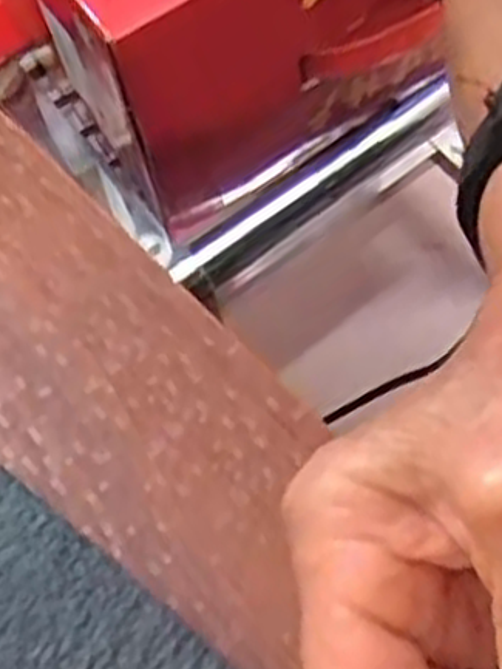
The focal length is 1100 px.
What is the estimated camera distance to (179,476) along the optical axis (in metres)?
0.295

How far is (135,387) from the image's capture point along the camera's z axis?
0.307 meters

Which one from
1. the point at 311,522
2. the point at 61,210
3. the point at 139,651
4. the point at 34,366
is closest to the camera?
the point at 311,522

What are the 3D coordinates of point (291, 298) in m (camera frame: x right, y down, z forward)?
(0.034, -0.029, 0.915)

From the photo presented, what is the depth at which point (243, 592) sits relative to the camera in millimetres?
276

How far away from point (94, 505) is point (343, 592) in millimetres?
114

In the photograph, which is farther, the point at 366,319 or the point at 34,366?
the point at 366,319

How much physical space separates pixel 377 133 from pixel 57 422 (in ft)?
1.195

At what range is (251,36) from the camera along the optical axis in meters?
0.513

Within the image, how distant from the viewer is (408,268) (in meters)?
0.938

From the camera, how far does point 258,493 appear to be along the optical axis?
28.9cm

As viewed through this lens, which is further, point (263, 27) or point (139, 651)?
point (263, 27)

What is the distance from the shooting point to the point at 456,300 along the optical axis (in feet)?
2.988

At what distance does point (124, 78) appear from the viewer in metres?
0.493

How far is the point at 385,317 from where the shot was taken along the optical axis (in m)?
0.919

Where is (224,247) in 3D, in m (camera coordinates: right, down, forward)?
(-0.014, -0.046, 0.597)

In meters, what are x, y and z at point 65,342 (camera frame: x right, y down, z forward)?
(-0.053, 0.002, 0.317)

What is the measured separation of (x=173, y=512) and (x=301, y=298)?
635mm

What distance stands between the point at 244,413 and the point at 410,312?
2.076 ft

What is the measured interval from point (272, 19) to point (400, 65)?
96 mm

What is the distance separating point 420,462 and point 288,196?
0.419 meters

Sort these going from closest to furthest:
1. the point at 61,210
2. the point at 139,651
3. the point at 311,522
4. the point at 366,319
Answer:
the point at 311,522, the point at 139,651, the point at 61,210, the point at 366,319
